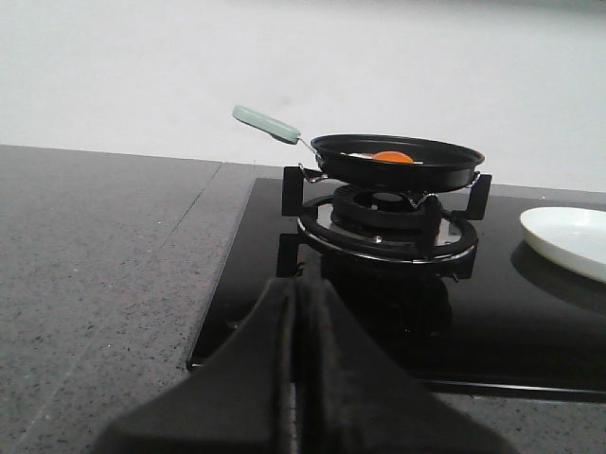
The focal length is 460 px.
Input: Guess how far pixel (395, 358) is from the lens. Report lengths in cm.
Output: 27.4cm
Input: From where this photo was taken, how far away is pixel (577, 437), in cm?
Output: 22.9cm
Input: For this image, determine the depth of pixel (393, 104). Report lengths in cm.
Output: 71.3cm
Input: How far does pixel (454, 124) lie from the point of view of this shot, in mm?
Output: 723mm
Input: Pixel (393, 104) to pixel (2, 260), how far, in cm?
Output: 54.7cm
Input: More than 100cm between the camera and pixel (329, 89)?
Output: no
